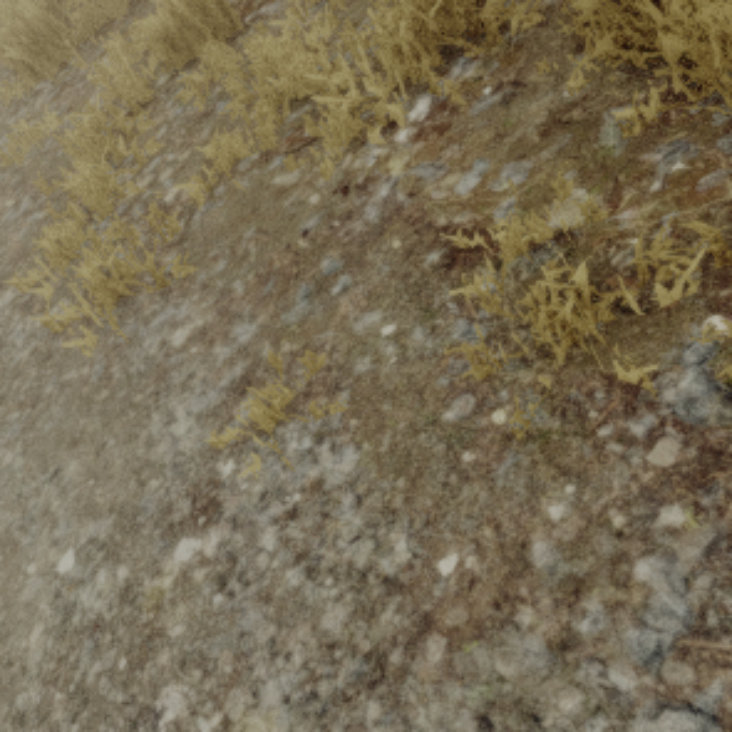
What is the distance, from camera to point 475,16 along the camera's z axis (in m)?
2.70

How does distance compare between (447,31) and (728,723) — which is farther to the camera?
(447,31)

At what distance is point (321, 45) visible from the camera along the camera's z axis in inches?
127

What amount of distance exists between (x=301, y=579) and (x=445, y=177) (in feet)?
4.12

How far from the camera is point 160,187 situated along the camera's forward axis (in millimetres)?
3424

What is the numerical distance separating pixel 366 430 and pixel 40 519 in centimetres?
119

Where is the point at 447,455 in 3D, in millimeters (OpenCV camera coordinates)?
(175, 202, 1767)

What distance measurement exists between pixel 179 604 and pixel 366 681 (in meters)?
0.60

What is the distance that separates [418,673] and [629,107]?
1.52m

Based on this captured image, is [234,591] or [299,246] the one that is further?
[299,246]

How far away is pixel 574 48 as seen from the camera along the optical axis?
242 centimetres

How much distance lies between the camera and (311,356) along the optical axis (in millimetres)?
2132

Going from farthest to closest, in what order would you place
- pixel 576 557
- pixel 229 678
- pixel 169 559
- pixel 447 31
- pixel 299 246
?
pixel 447 31 > pixel 299 246 > pixel 169 559 > pixel 229 678 > pixel 576 557

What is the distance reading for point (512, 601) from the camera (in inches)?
58.6

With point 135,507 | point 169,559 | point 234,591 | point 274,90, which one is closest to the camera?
point 234,591

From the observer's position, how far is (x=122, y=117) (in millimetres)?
3842

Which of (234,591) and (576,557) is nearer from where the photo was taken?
(576,557)

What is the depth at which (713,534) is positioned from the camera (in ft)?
4.53

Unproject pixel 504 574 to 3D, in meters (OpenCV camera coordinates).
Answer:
(0.26, 0.40, 1.53)

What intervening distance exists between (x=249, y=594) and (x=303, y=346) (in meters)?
0.74

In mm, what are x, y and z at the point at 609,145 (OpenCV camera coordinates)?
(608, -555, 2092)

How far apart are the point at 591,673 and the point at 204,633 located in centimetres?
90

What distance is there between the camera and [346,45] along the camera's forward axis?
3.08 m
